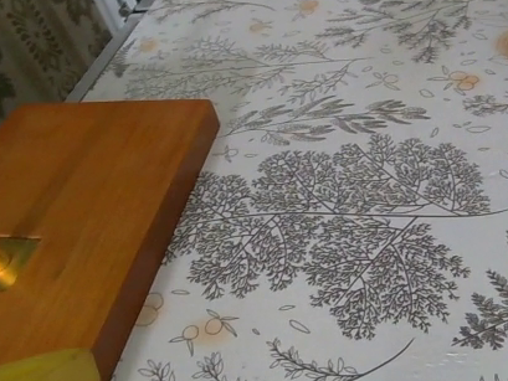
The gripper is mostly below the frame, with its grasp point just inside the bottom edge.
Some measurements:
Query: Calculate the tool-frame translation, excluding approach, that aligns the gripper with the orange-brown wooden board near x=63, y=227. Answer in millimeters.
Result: Left by 117 mm and down by 33 mm.
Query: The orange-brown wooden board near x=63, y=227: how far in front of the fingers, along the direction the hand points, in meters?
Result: 0.110 m.
